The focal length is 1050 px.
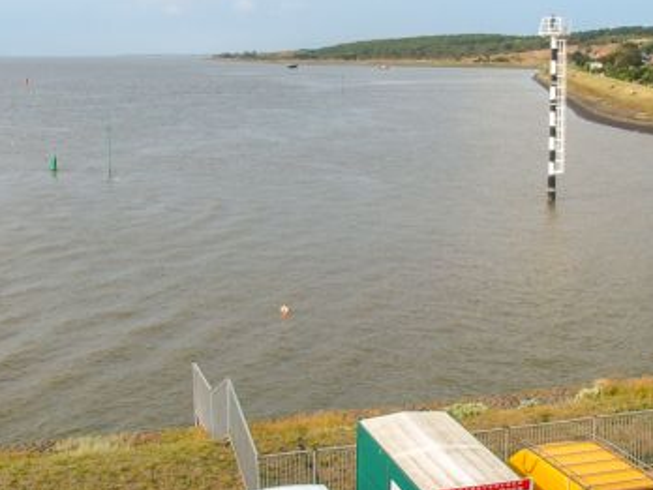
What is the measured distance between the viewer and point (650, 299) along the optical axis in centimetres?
3443

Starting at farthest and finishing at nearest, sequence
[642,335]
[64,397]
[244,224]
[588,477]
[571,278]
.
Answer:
1. [244,224]
2. [571,278]
3. [642,335]
4. [64,397]
5. [588,477]

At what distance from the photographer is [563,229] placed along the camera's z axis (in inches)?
1925

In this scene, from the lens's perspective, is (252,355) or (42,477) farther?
(252,355)

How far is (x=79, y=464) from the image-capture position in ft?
57.6

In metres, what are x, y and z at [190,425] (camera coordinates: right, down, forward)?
(-2.97, 3.98, 23.44)

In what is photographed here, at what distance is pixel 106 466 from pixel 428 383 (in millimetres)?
10554

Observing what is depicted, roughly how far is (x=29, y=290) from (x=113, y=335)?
277 inches

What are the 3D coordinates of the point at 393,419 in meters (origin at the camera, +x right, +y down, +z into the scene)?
(0.90, 2.35, 14.07)

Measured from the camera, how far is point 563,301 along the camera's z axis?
34283 mm

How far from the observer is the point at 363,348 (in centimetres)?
2900

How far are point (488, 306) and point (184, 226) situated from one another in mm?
18609

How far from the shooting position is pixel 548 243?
4536 cm

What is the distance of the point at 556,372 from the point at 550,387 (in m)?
1.46

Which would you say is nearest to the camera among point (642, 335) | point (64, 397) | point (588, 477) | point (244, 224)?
point (588, 477)

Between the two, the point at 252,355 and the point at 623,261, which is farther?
the point at 623,261

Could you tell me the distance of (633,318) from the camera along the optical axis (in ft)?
105

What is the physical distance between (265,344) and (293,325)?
1.96 m

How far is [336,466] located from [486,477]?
5089 millimetres

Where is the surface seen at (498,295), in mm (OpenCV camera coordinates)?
(5791, 1716, 35066)

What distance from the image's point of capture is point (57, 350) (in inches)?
1138

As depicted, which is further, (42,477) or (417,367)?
(417,367)

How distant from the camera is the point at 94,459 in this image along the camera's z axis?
59.0 feet
